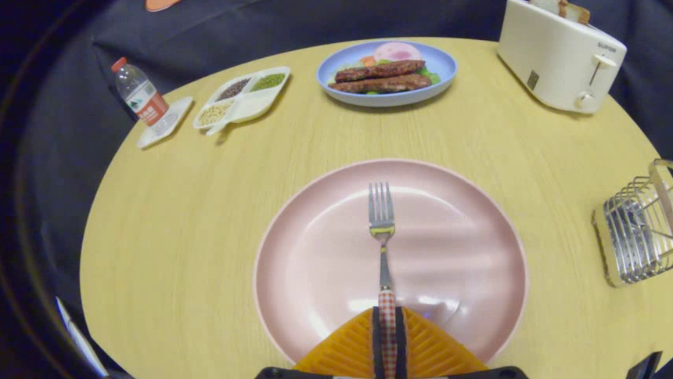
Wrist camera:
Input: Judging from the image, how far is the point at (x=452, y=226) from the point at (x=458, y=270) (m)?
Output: 0.042
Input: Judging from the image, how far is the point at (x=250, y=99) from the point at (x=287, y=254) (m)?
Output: 0.282
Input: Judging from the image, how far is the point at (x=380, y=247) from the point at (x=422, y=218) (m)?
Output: 0.045
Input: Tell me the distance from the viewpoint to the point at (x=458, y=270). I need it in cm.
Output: 16.2
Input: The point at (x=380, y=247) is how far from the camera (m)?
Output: 0.191
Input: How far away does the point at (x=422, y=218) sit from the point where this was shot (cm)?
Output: 19.6
